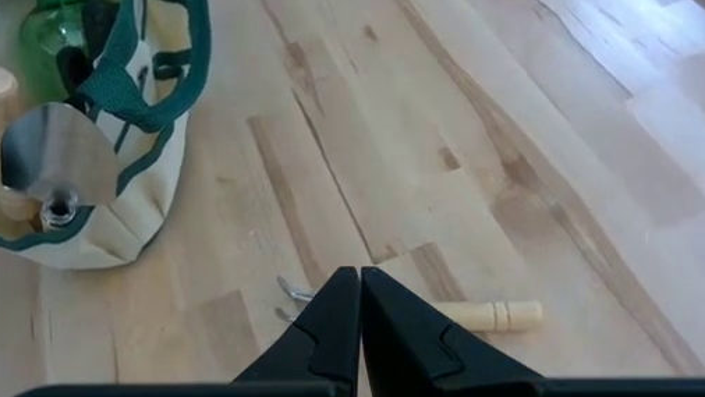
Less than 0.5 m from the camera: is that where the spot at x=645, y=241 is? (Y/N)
Y
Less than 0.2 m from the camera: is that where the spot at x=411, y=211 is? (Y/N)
N
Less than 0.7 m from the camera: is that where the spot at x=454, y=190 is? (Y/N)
Y
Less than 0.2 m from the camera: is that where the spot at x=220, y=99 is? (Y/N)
N
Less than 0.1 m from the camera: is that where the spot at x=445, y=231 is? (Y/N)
N
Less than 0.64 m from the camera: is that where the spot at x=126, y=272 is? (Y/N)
Y
